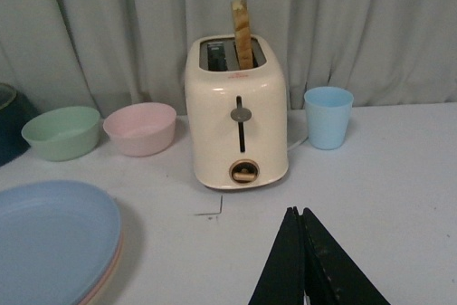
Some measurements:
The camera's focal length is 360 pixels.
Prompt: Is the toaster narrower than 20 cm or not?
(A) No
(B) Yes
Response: B

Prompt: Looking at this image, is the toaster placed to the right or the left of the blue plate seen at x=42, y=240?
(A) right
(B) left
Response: A

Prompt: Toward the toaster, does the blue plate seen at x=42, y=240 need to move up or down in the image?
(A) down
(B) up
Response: B

